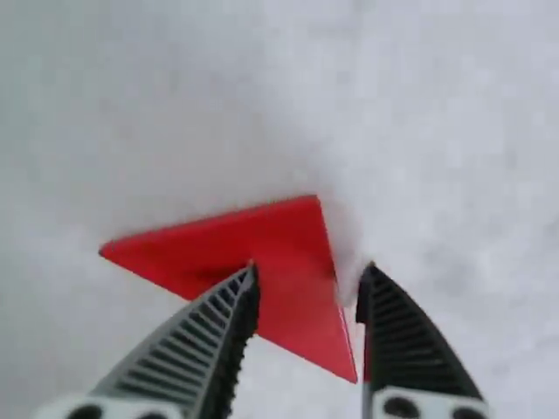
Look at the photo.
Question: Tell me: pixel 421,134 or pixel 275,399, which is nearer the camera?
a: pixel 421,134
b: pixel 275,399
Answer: a

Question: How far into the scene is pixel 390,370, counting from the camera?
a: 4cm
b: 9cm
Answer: b

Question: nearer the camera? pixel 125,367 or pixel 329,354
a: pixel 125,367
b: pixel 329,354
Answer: a

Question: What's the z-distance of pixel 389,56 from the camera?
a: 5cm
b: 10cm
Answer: b

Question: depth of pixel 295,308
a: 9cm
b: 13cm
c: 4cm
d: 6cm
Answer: b

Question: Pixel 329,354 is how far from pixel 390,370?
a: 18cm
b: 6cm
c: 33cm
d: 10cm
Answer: b

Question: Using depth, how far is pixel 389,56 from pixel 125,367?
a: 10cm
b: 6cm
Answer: a

